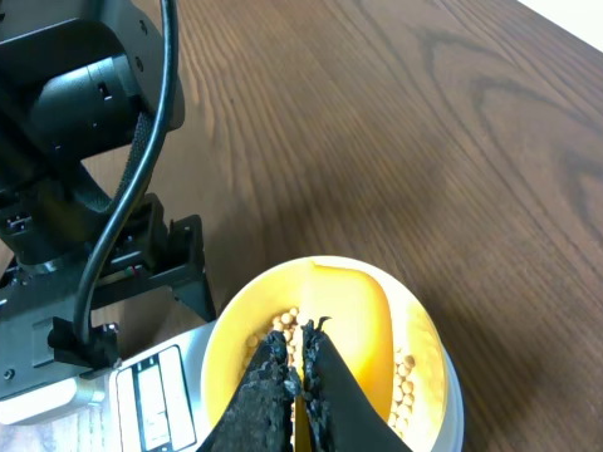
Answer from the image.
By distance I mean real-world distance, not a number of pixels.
[INFO] range pixel column 331, row 78 to pixel column 464, row 126: 14.5 cm
[INFO] camera-to-pixel column 331, row 78 distance: 42.6 cm
[INFO] pixel column 24, row 239 to pixel column 410, row 185 dist: 27.3 cm
[INFO] pixel column 130, row 21 distance from lens: 17.1 cm
[INFO] line length pixel column 217, row 219 to pixel column 593, row 412: 29.3 cm
[INFO] pixel column 410, row 185 depth estimate: 34.0 cm
